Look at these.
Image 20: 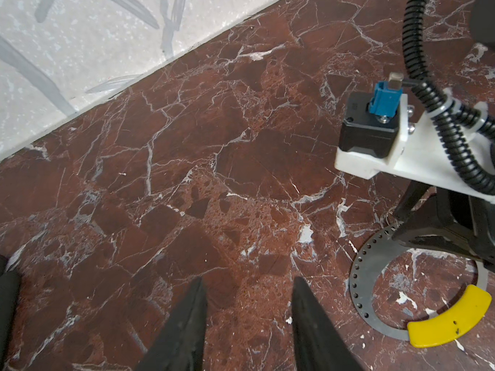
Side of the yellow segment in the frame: right.
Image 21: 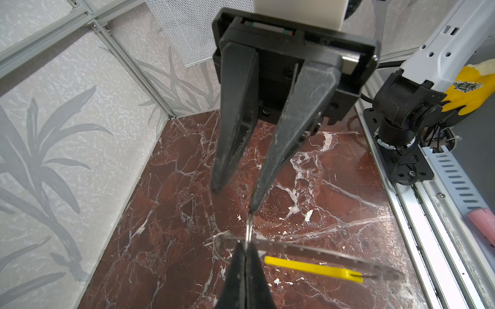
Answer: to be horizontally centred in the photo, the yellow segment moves left.
